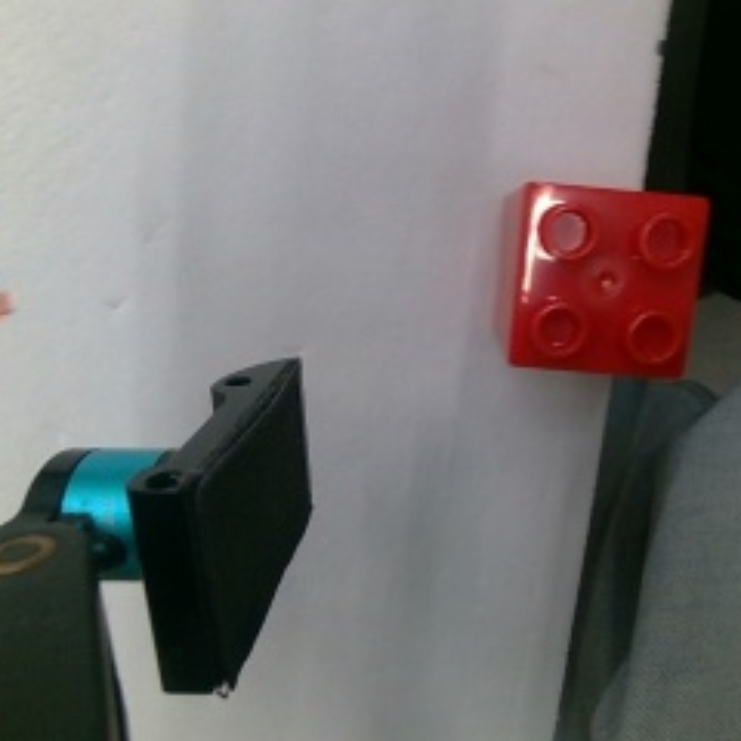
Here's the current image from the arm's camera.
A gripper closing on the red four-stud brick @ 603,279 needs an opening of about 0.031 m.
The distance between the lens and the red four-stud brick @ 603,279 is 0.113 m.
